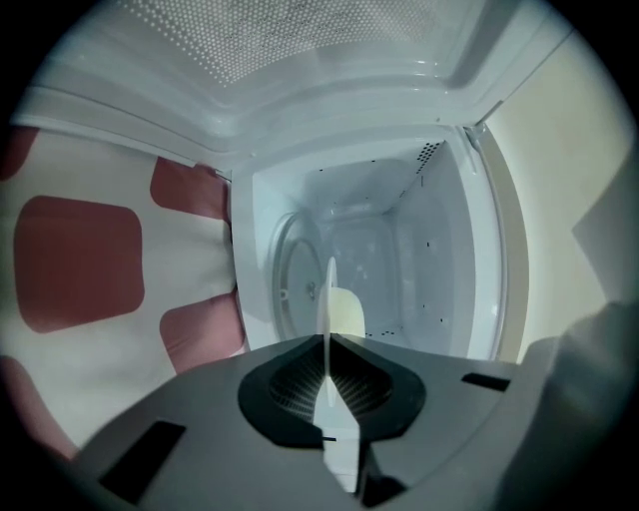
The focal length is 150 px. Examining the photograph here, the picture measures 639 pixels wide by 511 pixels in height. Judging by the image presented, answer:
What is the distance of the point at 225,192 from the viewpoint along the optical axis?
14.4 centimetres

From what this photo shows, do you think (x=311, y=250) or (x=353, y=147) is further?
(x=311, y=250)

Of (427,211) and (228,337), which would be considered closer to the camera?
(228,337)

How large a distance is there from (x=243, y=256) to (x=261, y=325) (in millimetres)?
66

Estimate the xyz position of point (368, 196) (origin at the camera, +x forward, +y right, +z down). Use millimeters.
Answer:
(273, 92, -124)

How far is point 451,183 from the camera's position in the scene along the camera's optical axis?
9.7 cm

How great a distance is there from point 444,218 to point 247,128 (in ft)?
0.614

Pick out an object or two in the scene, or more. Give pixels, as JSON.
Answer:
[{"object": "plate", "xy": [327, 300]}]

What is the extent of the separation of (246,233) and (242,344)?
0.120 meters

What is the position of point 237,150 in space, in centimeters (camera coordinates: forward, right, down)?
(9.7, -6.8, -8.9)

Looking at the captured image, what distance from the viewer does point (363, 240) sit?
0.356 metres

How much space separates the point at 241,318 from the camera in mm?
147

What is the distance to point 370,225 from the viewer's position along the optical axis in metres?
0.346

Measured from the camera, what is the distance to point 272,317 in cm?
13.0

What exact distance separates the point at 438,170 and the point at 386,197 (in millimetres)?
152

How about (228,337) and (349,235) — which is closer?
(228,337)

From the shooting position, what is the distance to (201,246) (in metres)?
0.116

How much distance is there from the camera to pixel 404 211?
0.241 m
